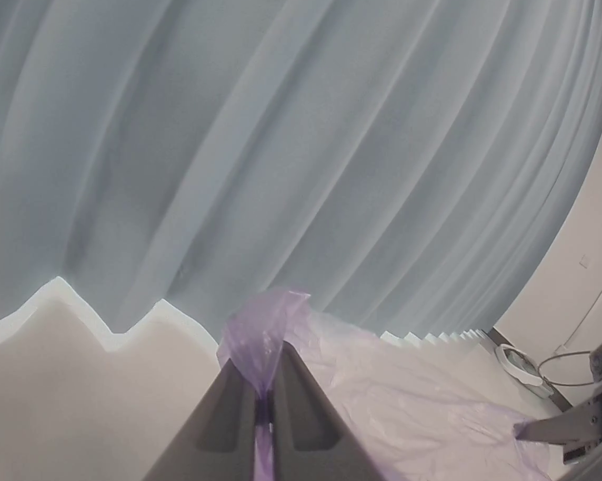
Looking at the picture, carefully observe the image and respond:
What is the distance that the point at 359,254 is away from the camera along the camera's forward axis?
1.800 ft

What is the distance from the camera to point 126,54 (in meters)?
0.233

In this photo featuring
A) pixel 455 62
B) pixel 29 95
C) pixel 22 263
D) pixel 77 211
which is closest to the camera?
pixel 29 95

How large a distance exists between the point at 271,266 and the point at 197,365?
0.816 ft

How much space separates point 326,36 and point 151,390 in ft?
2.046

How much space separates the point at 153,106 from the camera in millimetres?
279

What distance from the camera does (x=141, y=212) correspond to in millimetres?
319

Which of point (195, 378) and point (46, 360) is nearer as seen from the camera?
point (46, 360)

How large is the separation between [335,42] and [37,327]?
64.8cm

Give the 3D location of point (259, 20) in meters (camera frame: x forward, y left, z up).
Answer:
(0.241, 0.038, 0.242)

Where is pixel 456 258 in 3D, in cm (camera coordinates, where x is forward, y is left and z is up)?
(90.9, -54.2, -7.2)

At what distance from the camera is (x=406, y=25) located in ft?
1.071

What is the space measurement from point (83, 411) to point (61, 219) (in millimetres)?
275

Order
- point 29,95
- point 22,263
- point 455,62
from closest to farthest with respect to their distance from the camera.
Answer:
point 29,95 → point 22,263 → point 455,62

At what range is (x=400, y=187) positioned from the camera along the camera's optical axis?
0.503 meters

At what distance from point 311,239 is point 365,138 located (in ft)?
0.733

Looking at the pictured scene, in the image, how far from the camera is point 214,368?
0.500m

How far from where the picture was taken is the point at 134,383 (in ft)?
1.196

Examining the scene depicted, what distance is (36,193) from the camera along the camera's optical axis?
0.223m

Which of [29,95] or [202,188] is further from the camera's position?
[202,188]

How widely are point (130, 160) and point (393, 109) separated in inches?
17.92

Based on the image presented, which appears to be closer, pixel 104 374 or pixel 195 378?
pixel 104 374

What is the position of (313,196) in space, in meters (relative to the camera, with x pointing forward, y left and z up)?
(0.407, -0.019, 0.065)
